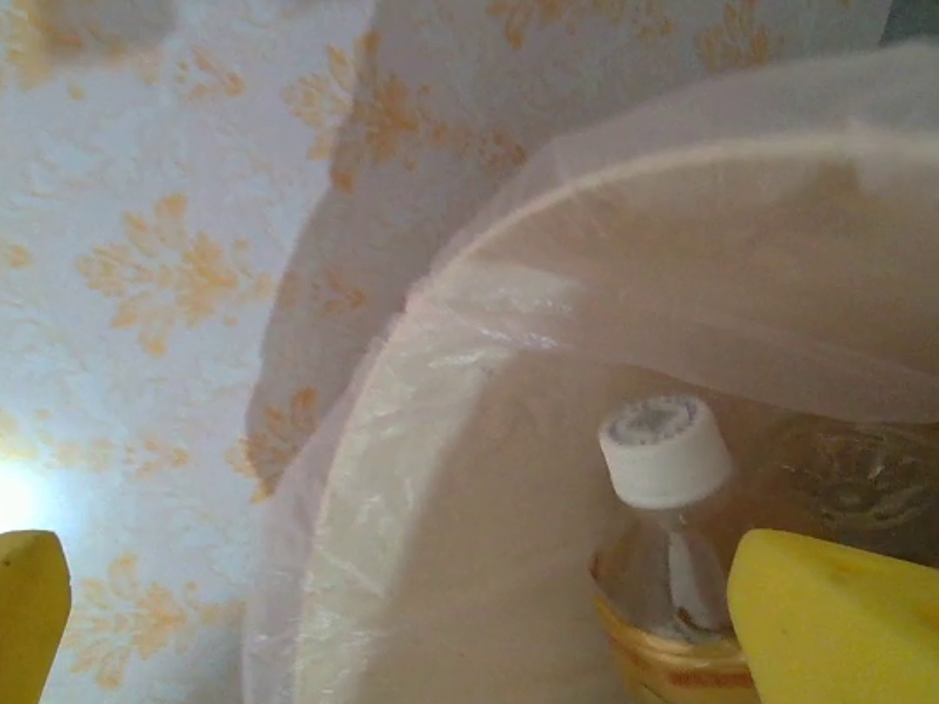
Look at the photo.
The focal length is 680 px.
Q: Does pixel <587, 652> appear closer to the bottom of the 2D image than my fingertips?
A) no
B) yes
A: B) yes
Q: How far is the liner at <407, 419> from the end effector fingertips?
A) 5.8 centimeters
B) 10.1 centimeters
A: B) 10.1 centimeters
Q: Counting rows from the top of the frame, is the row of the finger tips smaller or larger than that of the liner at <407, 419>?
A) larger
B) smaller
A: A) larger
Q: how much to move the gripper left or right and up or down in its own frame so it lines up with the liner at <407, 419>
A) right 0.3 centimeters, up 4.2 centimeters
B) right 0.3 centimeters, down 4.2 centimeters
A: B) right 0.3 centimeters, down 4.2 centimeters
